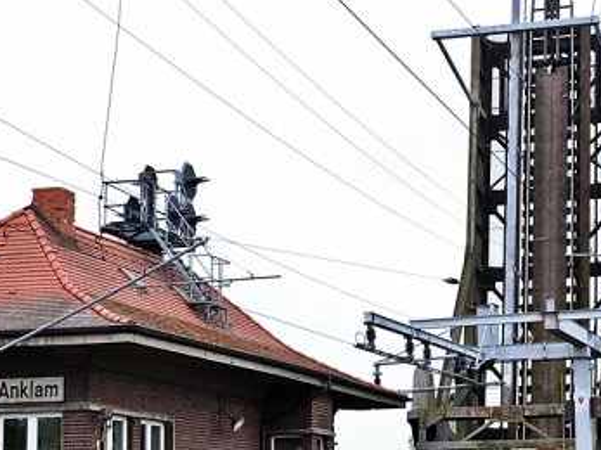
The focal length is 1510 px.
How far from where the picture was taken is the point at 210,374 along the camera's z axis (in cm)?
2762

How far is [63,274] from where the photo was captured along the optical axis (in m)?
25.7

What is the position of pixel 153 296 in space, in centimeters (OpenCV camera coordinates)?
(-280, 137, 2881)

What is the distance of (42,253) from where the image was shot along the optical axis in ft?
87.5

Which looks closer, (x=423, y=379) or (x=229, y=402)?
(x=229, y=402)

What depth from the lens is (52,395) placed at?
2364cm

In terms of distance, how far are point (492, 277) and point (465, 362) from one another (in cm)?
399

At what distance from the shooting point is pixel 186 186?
33961 mm

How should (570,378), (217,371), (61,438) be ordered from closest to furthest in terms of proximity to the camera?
(61,438) → (217,371) → (570,378)

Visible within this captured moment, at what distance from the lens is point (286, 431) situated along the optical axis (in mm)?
30632

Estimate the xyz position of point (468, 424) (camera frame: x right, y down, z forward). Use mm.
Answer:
(3932, 4683, 35036)

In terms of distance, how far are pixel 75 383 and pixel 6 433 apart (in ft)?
4.99

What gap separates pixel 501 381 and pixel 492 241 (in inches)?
158

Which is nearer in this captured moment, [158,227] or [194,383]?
[194,383]

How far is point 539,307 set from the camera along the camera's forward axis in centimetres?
3786

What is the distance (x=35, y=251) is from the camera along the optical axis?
26876mm

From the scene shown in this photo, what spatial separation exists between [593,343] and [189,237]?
8.81 metres

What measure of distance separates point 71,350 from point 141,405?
193cm

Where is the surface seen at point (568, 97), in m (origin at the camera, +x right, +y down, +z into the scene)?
(6.97, -3.31, 39.14)

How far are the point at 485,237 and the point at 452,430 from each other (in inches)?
245

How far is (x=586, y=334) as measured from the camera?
3055 centimetres

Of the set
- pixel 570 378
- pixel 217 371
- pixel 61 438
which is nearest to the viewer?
pixel 61 438

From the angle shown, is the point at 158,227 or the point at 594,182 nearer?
the point at 158,227
